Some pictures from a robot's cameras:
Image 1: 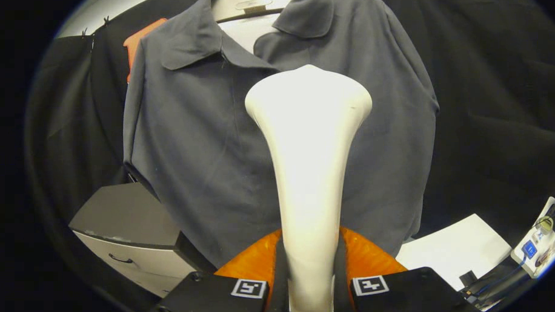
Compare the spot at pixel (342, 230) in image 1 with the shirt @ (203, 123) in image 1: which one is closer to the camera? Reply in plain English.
Should be the spot at pixel (342, 230) in image 1.
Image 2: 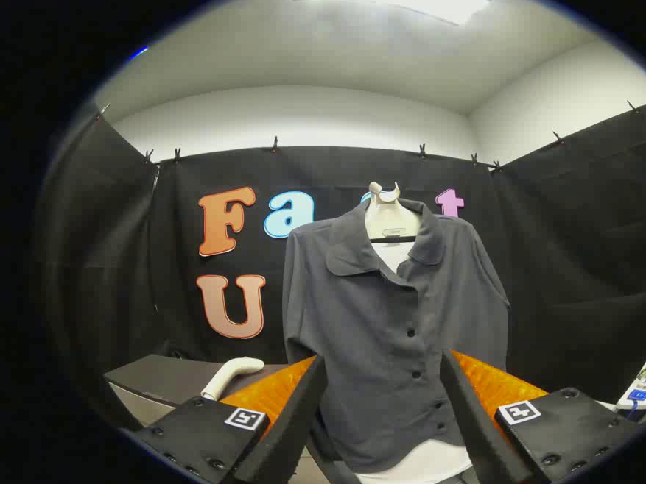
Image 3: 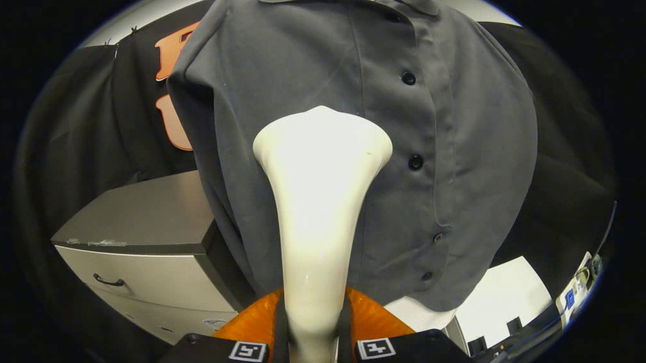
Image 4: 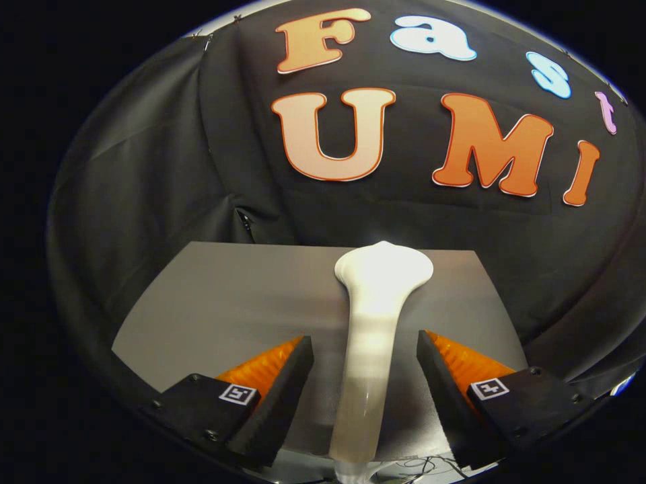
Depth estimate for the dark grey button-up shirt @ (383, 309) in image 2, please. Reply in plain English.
Its depth is about 39.8cm.
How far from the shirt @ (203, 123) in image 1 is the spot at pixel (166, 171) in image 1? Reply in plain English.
Best guess: 9.9cm.
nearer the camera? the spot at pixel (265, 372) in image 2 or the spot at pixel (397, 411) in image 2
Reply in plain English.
Should be the spot at pixel (397, 411) in image 2.
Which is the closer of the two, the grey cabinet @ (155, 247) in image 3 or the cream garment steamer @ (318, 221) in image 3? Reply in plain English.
The cream garment steamer sits closer.
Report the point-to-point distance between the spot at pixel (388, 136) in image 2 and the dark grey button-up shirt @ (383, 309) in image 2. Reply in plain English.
Roughly 160.8cm.
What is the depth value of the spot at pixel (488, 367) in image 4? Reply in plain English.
7.0cm.
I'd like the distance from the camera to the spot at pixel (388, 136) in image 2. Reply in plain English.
About 157.8cm.
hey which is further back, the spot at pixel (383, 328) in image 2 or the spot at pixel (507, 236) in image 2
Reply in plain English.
The spot at pixel (507, 236) in image 2 is farther.
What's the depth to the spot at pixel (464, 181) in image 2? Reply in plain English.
I'd estimate 122.9cm.
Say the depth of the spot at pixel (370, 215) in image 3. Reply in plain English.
I'd estimate 20.2cm.
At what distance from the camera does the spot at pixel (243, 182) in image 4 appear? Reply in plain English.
73.0cm or so.
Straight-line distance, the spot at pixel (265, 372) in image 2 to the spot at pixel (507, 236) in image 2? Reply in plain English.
The distance is about 145.7cm.
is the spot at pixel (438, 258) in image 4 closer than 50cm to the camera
Yes
